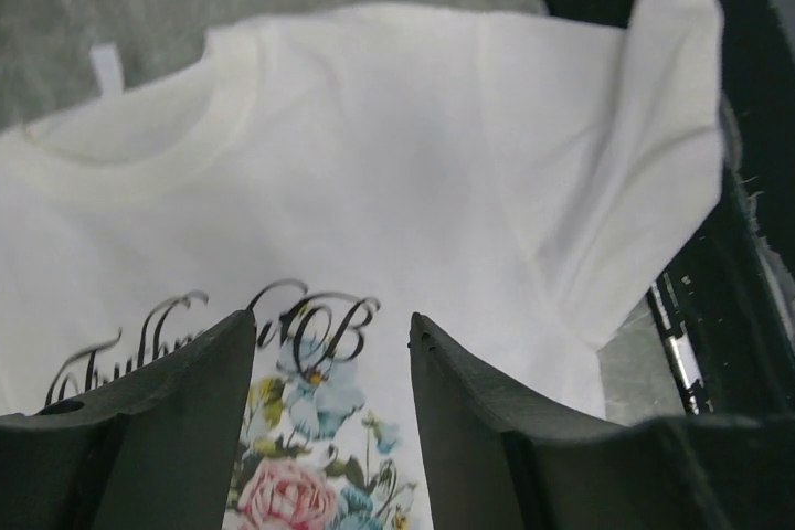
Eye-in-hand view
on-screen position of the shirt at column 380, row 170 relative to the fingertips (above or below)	Above
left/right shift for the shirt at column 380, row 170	Right by 0.9 inches
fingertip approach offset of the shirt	6.0 inches
